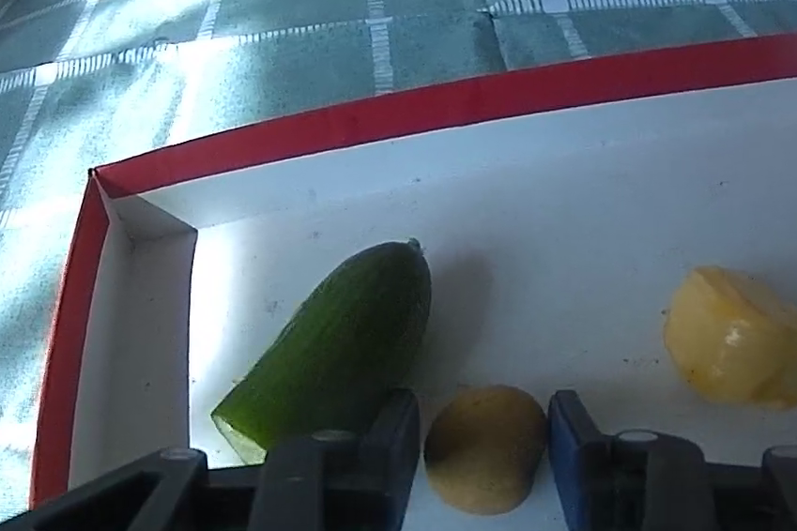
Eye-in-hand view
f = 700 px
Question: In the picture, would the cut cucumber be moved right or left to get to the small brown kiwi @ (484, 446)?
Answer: right

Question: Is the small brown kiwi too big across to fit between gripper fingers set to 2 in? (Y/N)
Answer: N

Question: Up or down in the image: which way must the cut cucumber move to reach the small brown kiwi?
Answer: down

